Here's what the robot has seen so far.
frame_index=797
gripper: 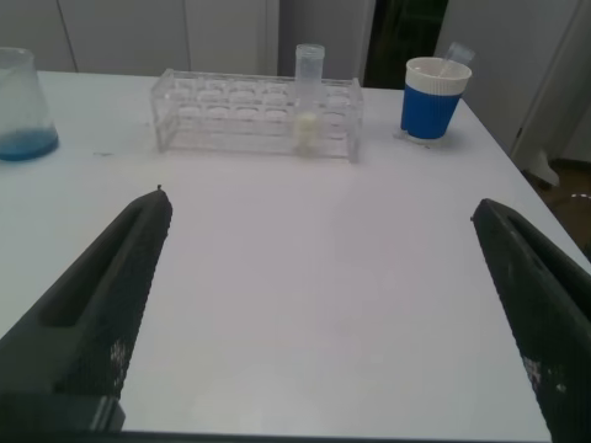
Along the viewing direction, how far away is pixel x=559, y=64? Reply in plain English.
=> Roughly 138.2 centimetres from the viewpoint.
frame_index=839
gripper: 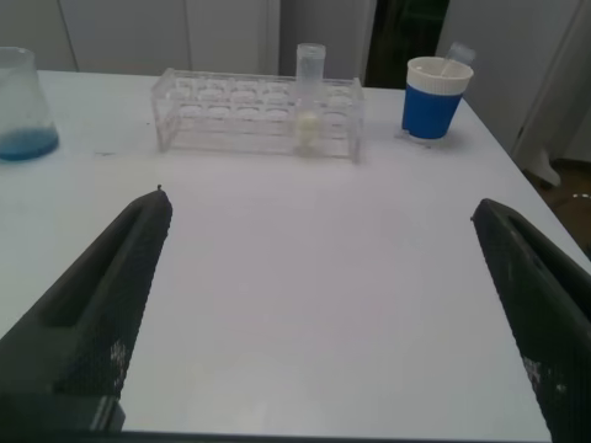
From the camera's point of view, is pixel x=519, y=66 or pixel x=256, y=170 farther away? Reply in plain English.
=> The farther one is pixel x=519, y=66.
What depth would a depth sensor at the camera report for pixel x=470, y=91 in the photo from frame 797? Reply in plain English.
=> Roughly 151.8 centimetres from the viewpoint.
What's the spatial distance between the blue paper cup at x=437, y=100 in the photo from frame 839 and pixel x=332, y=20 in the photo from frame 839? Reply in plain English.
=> Around 81.4 centimetres, point to point.
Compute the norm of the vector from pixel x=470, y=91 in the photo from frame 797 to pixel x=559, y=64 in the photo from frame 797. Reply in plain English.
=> approx 28.5 centimetres
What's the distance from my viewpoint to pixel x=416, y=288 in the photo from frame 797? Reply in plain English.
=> Its depth is about 32.7 centimetres.
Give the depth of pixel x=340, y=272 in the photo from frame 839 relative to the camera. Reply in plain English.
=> The camera is 33.6 centimetres from pixel x=340, y=272 in the photo from frame 839.
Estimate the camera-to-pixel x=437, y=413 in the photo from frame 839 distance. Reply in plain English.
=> Approximately 24.9 centimetres.
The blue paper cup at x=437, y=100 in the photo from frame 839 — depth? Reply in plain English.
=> Around 48.1 centimetres.
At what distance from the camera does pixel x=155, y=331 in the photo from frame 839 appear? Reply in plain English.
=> I'd estimate 28.3 centimetres.
